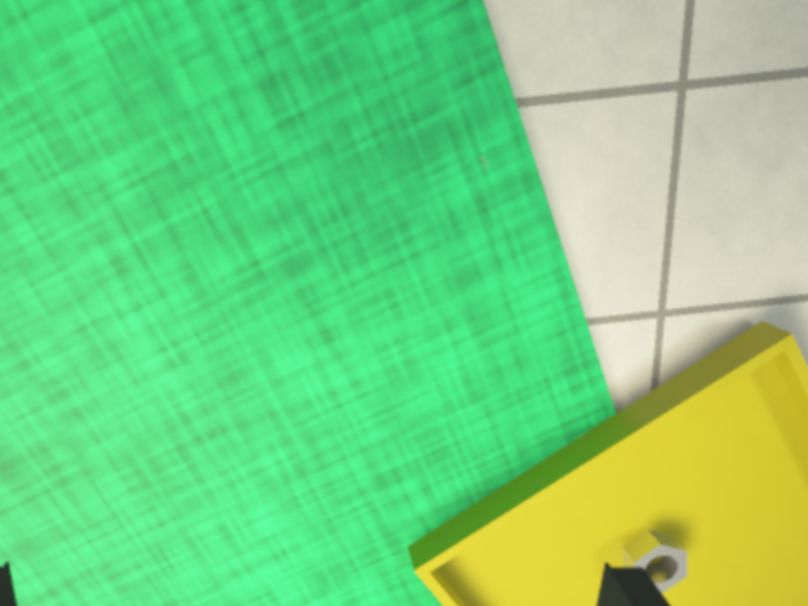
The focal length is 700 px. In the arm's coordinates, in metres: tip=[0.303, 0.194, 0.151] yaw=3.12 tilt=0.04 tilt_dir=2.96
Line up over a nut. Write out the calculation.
Nut: pixel (666, 565)
Spot straight below the gripper: (300, 428)
Offset right in the picture ~ 0.091 m
Offset up in the picture ~ -0.036 m
Picture right, in the arm's axes = (cos(yaw), sin(yaw)) = (cos(3.12), sin(3.12)) = (-1.000, 0.022)
Picture up, in the arm's axes = (-sin(yaw), cos(yaw)) = (-0.022, -1.000)
Move = offset right * picture right + offset up * picture up = 0.091 * (-1.000, 0.022) + (-0.036) * (-0.022, -1.000) = (-0.090, 0.038) m
Goal = tip + move = (0.303, 0.194) + (-0.090, 0.038) = (0.213, 0.232) m
Length of the move = sqrt((-0.090)**2 + 0.038**2) = 0.098 m
Lined up already (within 0.02 m)? 0.098 >= 0.02, so no
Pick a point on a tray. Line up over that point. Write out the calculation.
Tray: pixel (692, 484)
Spot straight below the gripper: (300, 428)
Offset right in the picture ~ 0.094 m
Offset up in the picture ~ -0.015 m
Picture right, in the arm's axes = (cos(yaw), sin(yaw)) = (cos(3.12), sin(3.12)) = (-1.000, 0.022)
Picture up, in the arm's axes = (-sin(yaw), cos(yaw)) = (-0.022, -1.000)
Move = offset right * picture right + offset up * picture up = 0.094 * (-1.000, 0.022) + (-0.015) * (-0.022, -1.000) = (-0.094, 0.017) m
Goal = tip + move = (0.303, 0.194) + (-0.094, 0.017) = (0.209, 0.211) m
Length of the move = sqrt((-0.094)**2 + 0.017**2) = 0.096 m
Lined up already (within 0.02 m)? 0.096 >= 0.02, so no
